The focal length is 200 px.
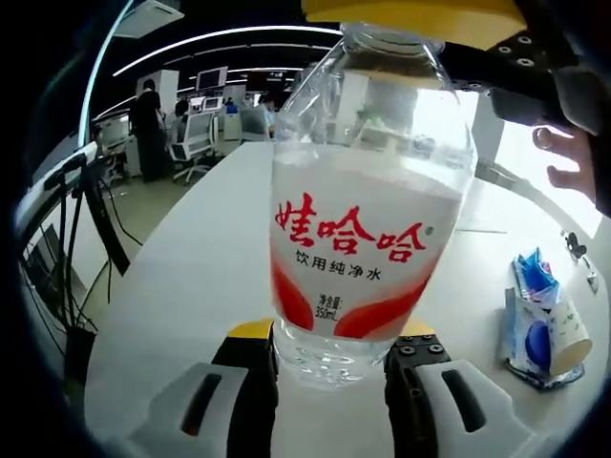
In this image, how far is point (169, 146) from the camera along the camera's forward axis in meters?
1.88

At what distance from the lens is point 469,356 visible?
0.13 m

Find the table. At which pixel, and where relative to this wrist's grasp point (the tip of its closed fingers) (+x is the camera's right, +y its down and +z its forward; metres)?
(181, 287), offset (-0.138, 0.002, 0.032)

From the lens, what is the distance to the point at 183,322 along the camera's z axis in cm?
12.8

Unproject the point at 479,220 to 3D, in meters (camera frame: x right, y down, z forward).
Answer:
(0.377, -0.032, 0.385)

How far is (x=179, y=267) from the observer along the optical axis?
0.18 metres

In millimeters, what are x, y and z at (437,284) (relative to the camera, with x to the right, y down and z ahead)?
(132, 59, 205)

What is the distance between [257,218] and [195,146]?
2.50m

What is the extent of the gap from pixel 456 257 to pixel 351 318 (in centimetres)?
27.0

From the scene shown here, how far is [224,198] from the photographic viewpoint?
0.31 m

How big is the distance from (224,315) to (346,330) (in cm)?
12.8

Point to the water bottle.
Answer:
[368,205]

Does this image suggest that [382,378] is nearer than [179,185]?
Yes

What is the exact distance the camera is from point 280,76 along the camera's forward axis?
7.479ft

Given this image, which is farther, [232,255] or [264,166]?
[264,166]

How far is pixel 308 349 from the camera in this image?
7.5 cm

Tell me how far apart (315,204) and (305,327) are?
0.150 feet

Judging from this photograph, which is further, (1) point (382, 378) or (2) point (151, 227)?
(2) point (151, 227)

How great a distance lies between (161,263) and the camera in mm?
173
